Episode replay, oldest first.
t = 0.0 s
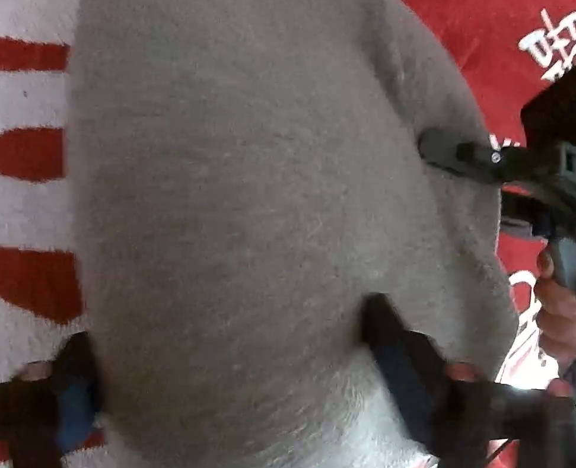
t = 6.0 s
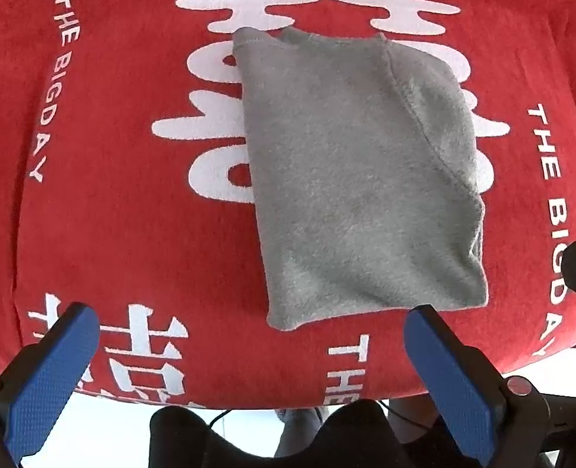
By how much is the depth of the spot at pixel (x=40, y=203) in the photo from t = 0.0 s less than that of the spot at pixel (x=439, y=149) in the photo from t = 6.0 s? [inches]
7.5
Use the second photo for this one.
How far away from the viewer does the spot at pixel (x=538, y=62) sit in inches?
15.4
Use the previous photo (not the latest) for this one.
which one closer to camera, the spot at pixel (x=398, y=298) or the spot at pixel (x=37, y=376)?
spot at pixel (x=37, y=376)
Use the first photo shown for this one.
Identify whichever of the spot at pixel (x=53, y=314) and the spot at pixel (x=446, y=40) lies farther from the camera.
spot at pixel (x=446, y=40)
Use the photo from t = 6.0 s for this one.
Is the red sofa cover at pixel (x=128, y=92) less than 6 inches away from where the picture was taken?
No.
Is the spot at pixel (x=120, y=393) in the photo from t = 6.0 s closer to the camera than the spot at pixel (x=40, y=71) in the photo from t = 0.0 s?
No.
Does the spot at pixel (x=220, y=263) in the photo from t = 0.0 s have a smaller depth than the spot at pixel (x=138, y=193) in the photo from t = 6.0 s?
Yes.
